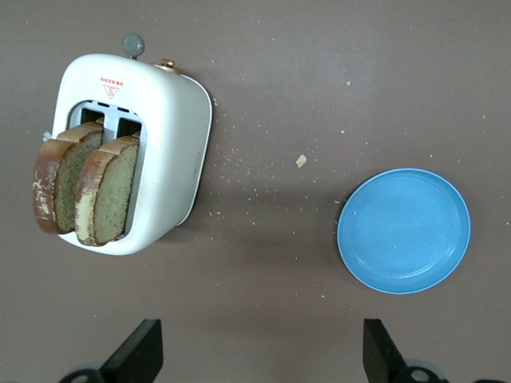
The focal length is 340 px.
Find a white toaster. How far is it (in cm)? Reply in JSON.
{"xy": [155, 101], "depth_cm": 35.4}
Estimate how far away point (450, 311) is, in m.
0.557
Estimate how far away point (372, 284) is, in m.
0.535
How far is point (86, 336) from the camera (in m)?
0.602
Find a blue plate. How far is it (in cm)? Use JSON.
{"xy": [404, 223], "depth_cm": 52.5}
